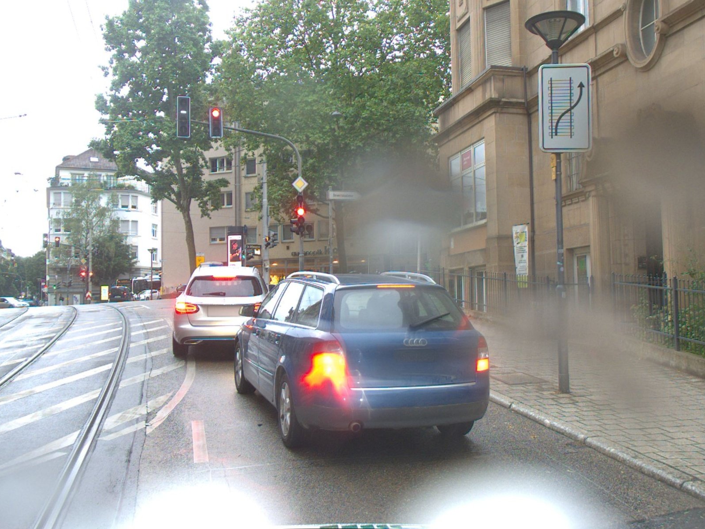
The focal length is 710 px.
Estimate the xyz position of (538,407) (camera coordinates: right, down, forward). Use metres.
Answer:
(1.96, 1.44, 7.56)

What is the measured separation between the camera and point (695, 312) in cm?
1015

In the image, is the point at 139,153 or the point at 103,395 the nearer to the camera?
the point at 103,395

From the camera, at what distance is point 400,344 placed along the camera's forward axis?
5548mm

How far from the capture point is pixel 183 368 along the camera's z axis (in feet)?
34.6

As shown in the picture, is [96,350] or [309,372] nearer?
[309,372]

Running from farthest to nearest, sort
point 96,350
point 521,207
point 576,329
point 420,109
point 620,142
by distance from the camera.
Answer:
1. point 420,109
2. point 521,207
3. point 576,329
4. point 620,142
5. point 96,350

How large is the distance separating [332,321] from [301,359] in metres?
0.60

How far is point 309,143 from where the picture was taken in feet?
160

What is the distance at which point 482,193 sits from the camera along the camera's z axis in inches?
868

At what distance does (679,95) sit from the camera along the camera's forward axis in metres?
13.1

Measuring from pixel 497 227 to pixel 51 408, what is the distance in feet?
42.5

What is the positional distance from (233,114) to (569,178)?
39.4 meters

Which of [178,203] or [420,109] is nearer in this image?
[420,109]

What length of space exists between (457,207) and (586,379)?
12.8 m

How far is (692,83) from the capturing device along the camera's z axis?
1280 centimetres

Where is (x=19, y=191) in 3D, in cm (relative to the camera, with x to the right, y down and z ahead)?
(-1597, -334, 3382)

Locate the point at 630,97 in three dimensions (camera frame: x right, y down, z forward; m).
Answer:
(5.64, -3.22, 14.50)

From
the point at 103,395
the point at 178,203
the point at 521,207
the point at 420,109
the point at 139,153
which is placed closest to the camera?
the point at 103,395

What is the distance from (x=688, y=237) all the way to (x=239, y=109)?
37679mm

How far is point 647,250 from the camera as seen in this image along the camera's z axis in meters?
14.5

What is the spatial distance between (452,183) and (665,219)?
951cm

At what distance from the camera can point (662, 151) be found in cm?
1314
